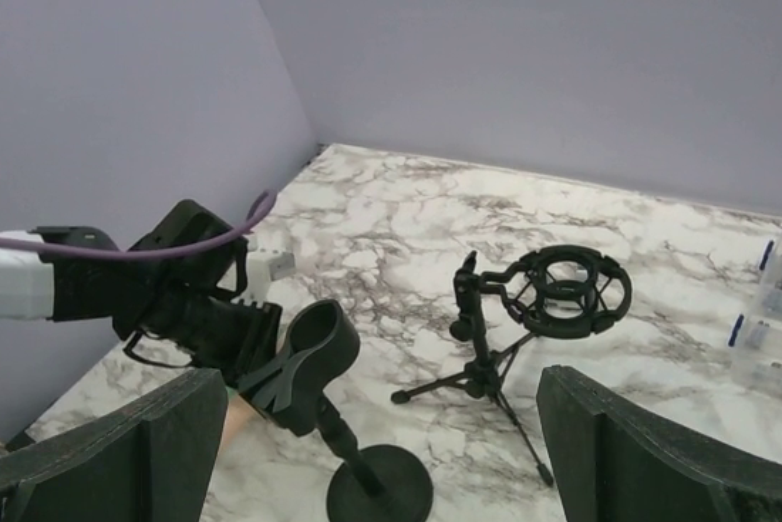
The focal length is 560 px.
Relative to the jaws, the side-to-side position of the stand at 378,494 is 0.7 inches left.
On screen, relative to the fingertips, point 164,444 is lower.
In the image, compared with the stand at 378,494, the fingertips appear higher.
